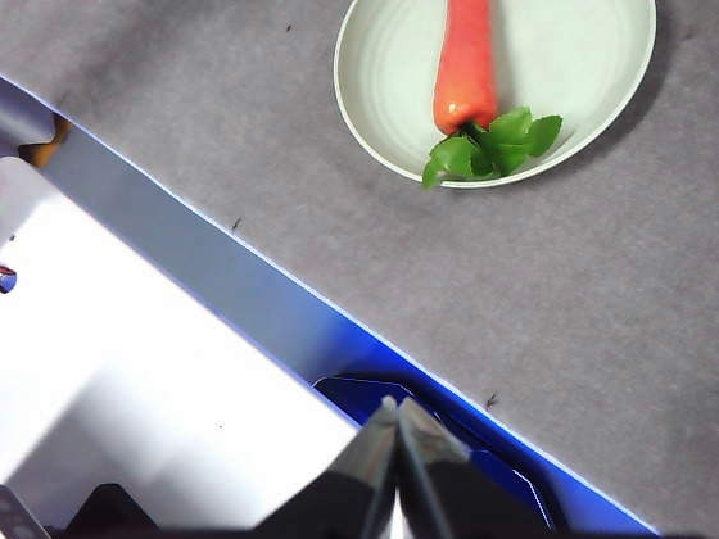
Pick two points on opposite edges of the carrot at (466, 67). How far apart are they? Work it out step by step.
Real size ≈ 3.2 cm
Edge pixels: (439, 67), (492, 67)
Size in the image = 492 - 439 = 53 px
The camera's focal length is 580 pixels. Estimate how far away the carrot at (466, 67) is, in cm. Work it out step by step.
Depth = focal length · real size / size in the image = 580 · 3.2 / 53 = 35.0 cm
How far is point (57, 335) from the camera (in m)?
0.456
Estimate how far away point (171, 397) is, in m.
0.411
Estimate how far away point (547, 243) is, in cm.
34.6
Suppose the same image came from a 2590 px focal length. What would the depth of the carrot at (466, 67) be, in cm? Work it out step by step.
Depth = focal length · real size / size in the image = 2590 · 3.2 / 53 = 156.4 cm
